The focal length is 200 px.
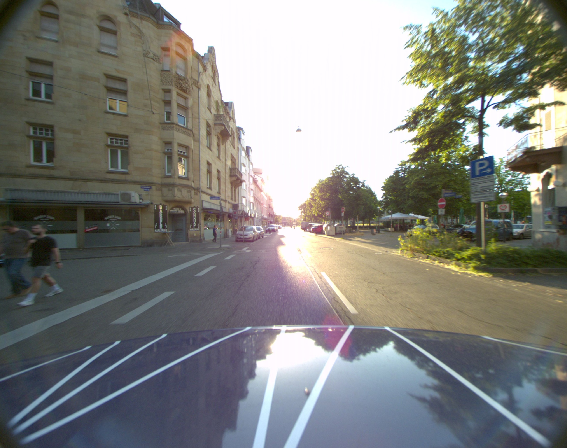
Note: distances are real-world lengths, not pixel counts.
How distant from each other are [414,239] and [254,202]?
116 feet

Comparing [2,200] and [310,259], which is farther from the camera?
[2,200]

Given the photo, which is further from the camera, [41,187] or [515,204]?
[515,204]

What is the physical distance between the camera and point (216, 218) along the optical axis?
828 inches

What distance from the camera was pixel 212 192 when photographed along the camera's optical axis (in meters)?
19.9

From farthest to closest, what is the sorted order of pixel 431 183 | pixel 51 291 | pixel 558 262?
pixel 431 183 > pixel 558 262 > pixel 51 291

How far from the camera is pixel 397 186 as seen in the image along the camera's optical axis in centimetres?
3210

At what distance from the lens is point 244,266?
317 inches

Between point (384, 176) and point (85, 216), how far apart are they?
69.7 meters

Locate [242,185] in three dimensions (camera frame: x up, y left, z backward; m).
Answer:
(6.08, 6.38, -30.04)

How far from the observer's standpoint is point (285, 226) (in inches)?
2969

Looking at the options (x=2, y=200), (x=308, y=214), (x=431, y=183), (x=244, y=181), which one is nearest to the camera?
(x=2, y=200)

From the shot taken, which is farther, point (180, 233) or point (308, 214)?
point (308, 214)

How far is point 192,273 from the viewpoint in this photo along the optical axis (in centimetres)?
716

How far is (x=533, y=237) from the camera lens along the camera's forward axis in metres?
11.3

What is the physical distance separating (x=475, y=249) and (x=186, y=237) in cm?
1761

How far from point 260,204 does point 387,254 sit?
47438 mm

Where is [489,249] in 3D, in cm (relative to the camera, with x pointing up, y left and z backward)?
(-77, -679, -662)

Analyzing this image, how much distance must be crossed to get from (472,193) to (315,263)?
19.0 ft

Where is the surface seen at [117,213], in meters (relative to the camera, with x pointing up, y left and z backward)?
(1.01, 13.59, -16.18)

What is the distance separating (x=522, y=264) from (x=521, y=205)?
49.4m

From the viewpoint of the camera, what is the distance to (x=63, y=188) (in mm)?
12167

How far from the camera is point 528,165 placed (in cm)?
1085
